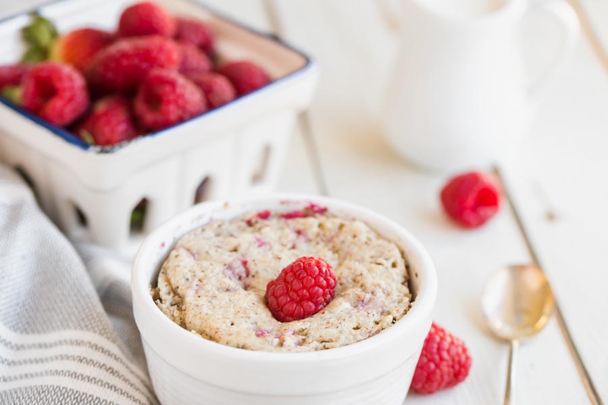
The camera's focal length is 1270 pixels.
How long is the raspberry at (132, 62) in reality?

It measures roughly 3.2 cm.

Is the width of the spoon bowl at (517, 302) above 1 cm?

yes

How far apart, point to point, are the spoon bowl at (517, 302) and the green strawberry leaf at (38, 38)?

I'd say 19.6 cm.

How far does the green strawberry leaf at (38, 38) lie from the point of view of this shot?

It's about 46.3 cm away.

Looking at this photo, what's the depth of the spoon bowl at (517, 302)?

Estimated at 41.3 cm.

